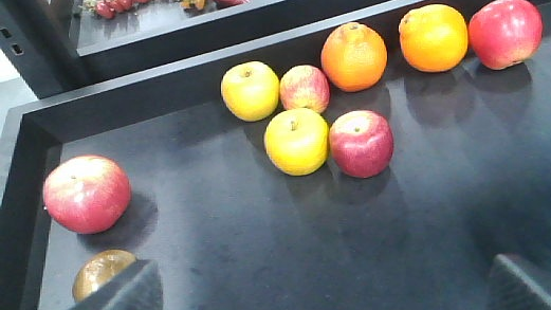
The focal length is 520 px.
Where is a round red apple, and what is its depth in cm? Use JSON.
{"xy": [88, 189], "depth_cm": 60.2}
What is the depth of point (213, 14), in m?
0.835
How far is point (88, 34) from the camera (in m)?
0.992
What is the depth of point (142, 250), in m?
0.622
